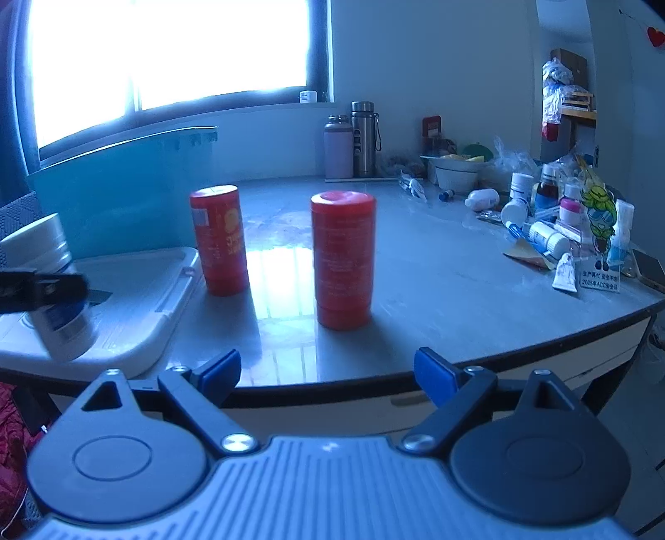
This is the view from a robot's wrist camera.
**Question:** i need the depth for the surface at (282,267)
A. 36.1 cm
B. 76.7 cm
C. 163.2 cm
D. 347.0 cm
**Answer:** A. 36.1 cm

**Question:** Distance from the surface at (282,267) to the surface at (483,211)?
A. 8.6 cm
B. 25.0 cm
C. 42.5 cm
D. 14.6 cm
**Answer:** C. 42.5 cm

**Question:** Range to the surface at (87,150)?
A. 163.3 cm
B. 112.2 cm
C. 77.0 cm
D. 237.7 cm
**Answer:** C. 77.0 cm

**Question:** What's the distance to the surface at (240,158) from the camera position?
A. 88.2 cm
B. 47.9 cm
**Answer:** A. 88.2 cm

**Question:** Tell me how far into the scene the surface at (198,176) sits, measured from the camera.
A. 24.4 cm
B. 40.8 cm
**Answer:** B. 40.8 cm

